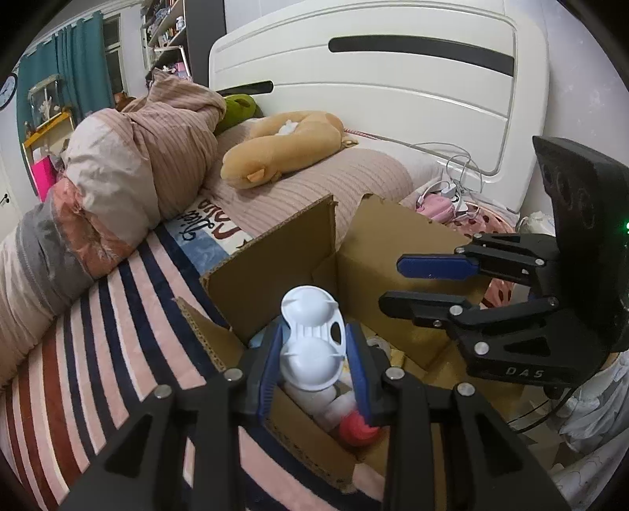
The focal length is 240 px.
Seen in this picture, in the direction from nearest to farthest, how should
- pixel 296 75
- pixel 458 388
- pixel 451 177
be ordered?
pixel 458 388 < pixel 451 177 < pixel 296 75

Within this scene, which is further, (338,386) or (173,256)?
(173,256)

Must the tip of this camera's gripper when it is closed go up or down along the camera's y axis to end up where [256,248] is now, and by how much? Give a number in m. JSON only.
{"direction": "up", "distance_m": 0.047}

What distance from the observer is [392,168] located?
40.4 centimetres

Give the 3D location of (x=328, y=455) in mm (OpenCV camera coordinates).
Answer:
(8, 99, 97)

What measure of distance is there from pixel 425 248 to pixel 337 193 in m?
0.217

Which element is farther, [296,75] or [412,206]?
[296,75]

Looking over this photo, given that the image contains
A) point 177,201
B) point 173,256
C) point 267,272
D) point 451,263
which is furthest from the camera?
point 177,201

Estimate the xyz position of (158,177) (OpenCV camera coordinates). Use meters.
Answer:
(-0.345, -0.198, 0.429)

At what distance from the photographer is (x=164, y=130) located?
15.44 inches

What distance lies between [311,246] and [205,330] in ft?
0.390

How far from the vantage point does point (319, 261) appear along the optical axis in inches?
9.26

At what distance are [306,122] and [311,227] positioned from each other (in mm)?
443

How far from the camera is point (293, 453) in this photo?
0.077m

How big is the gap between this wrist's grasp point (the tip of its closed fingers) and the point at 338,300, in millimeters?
176

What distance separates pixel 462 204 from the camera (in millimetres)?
447

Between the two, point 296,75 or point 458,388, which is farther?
point 296,75

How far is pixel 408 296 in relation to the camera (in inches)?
5.13

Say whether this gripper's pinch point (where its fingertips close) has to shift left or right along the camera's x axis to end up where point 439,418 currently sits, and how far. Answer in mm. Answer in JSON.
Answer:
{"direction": "right", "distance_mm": 45}

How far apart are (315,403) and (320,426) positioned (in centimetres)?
2.7

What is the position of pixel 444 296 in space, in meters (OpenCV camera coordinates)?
(0.073, 0.017, 0.120)

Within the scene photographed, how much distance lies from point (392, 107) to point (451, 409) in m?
0.664

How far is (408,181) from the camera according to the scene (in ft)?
1.344

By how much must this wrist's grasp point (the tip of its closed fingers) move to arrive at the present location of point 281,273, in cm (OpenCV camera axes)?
(-2.7, -2.9, 7.4)

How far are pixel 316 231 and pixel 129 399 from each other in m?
0.346

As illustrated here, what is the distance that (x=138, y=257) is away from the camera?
458mm

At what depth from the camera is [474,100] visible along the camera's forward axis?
0.353 meters
